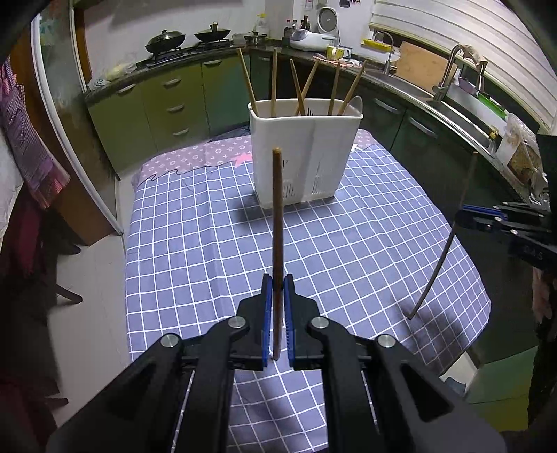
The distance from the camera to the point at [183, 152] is 44 centimetres.
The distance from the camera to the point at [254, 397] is 18 centimetres.
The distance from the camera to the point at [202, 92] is 133 centimetres.
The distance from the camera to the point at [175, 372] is 5 centimetres.
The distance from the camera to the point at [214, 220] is 33 centimetres.
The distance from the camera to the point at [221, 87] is 138 centimetres.
